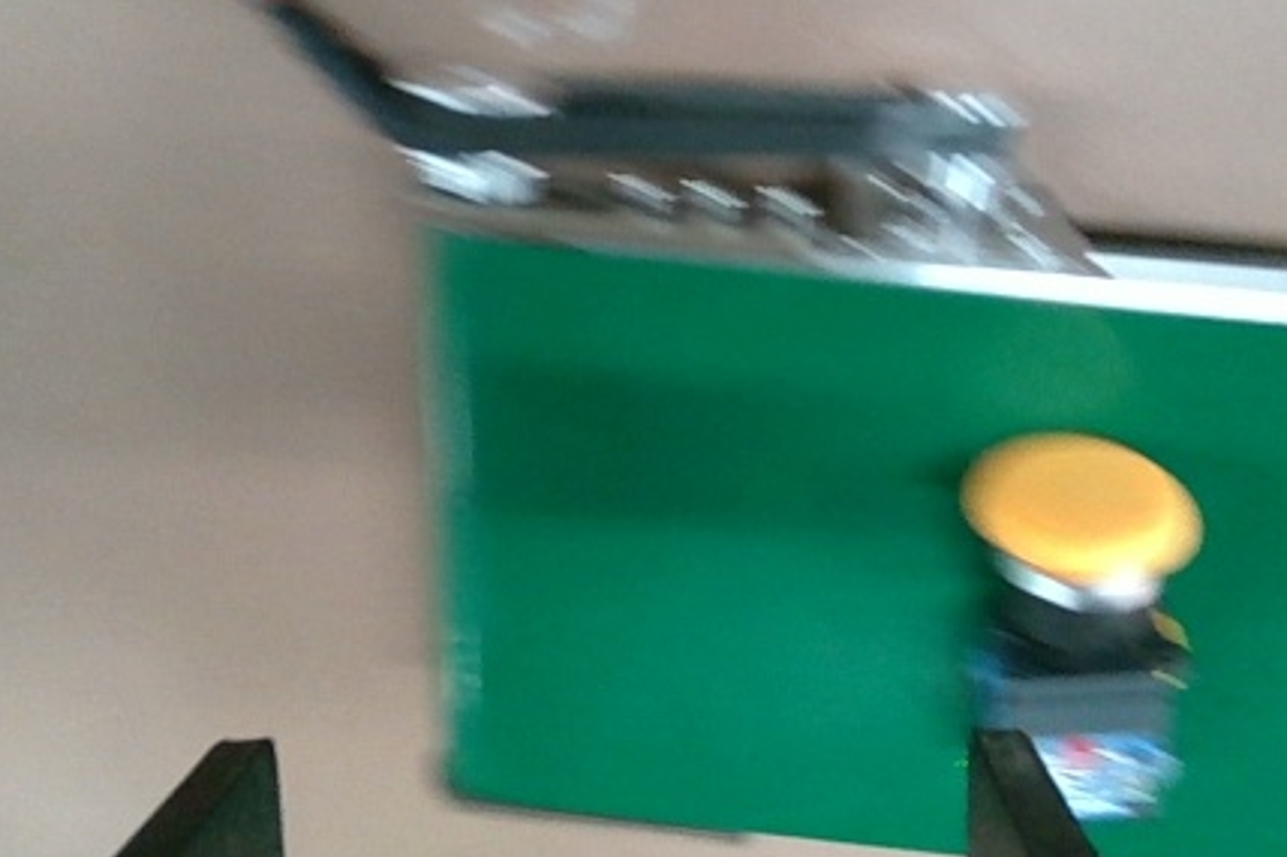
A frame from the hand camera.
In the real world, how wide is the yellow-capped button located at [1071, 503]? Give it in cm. 2.9
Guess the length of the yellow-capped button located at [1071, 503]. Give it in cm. 4.8
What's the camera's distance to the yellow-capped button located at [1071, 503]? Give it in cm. 23.2
